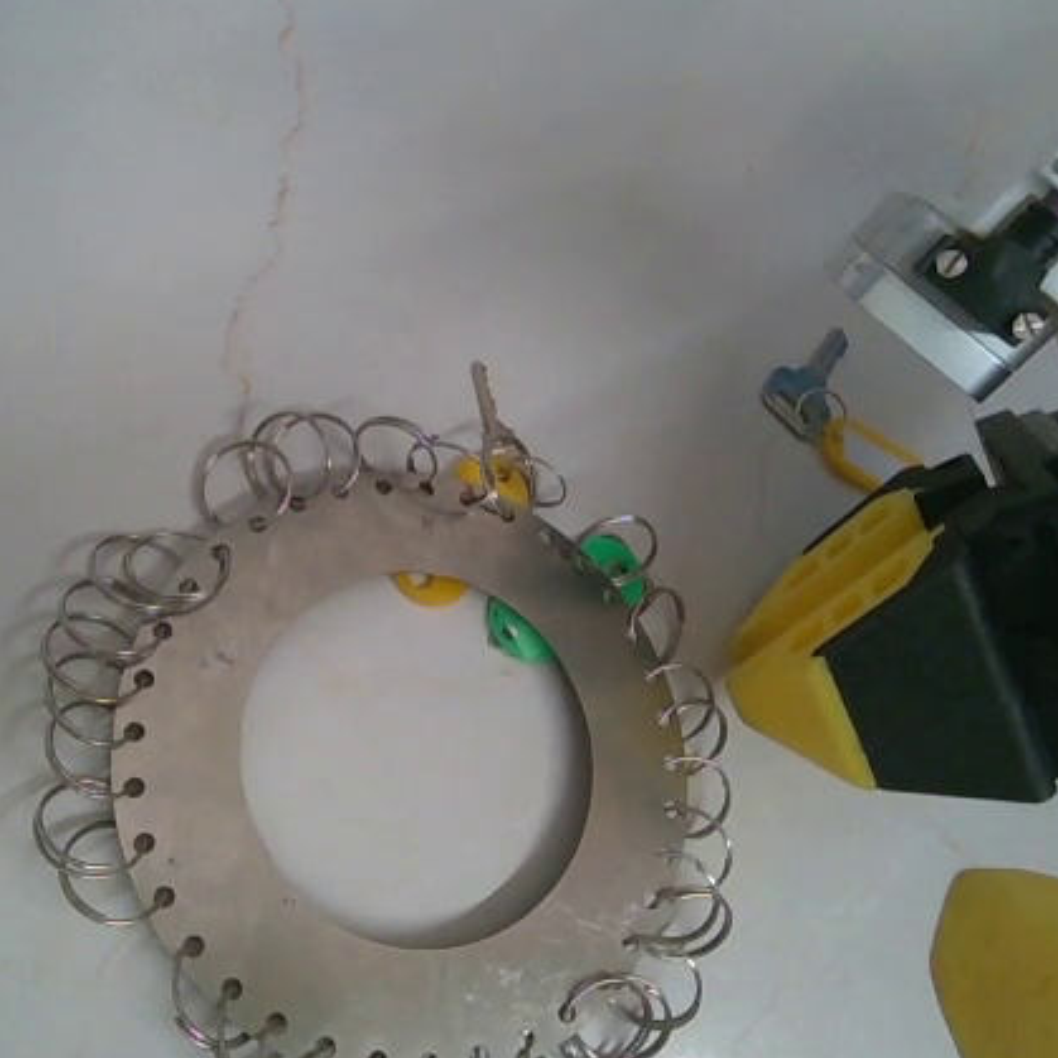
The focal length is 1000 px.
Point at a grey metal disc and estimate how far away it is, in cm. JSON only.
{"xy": [405, 1003], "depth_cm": 20.8}
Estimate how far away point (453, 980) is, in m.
0.213
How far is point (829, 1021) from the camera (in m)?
0.256
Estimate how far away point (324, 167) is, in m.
0.282
